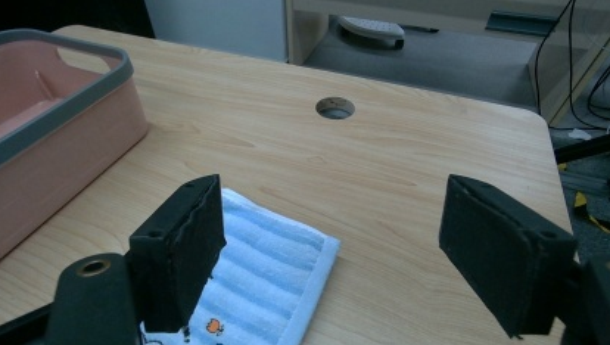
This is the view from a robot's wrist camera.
(1) please estimate depth for the spot at x=273, y=244
(in centimeters) Format: JSON
Solution: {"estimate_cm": 25.3}
(2) Range to the spot at x=523, y=75 in centimeters? Format: JSON
Solution: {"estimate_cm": 157.5}
(3) Identify whichever of the spot at x=205, y=33 and the spot at x=100, y=218 lies farther from the camera. Format: JSON
Solution: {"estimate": "spot at x=205, y=33"}
(4) Find the distance between the spot at x=205, y=33 and the spot at x=523, y=75. (in centimeters) Format: JSON
Solution: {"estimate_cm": 158.2}
(5) Distance from the spot at x=307, y=213 to the spot at x=100, y=218 in centimeters? Format: JSON
Solution: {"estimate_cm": 18.8}
